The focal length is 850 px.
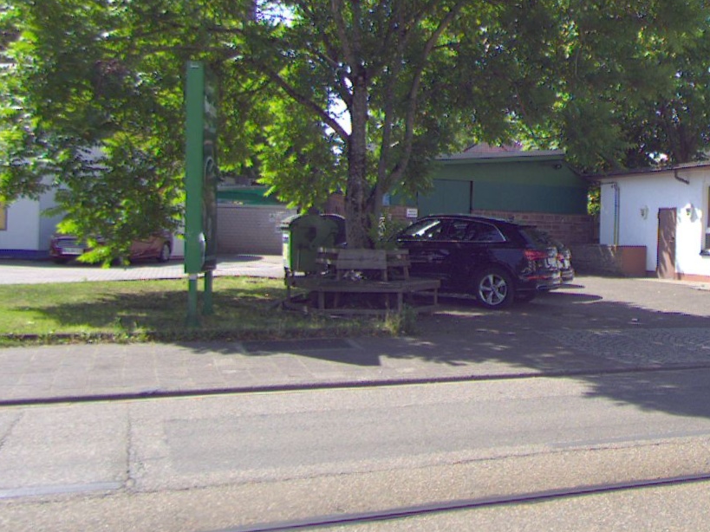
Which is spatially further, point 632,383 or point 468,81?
point 468,81

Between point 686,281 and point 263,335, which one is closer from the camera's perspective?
point 263,335

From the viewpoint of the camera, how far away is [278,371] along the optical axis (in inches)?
338

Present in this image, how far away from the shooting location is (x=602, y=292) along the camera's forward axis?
1677cm

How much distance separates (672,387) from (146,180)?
32.5 feet

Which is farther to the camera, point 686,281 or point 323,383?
point 686,281

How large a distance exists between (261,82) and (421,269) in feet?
20.0

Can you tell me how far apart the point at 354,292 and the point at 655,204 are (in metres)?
14.7

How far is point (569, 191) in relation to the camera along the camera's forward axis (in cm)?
2893

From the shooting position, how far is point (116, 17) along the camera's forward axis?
13.8m

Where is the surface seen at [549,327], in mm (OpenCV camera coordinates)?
(2729, 829, 11766)

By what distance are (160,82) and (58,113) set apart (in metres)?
2.46

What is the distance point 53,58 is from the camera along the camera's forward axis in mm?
12736

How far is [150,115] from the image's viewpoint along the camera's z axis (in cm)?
1539

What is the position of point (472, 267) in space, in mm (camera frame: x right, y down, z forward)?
(2201, 33, 15714)

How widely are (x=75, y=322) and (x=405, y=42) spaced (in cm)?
631

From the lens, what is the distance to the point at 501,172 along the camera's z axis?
2820cm

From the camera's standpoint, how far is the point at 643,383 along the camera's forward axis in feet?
26.1

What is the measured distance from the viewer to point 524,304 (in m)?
14.5

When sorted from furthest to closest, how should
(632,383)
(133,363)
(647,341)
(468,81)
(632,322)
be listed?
(468,81), (632,322), (647,341), (133,363), (632,383)

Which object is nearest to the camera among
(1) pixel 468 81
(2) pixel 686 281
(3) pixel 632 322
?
(3) pixel 632 322

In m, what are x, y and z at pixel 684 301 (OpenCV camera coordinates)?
(6.21, 0.65, 15.39)

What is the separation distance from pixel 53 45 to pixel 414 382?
751cm
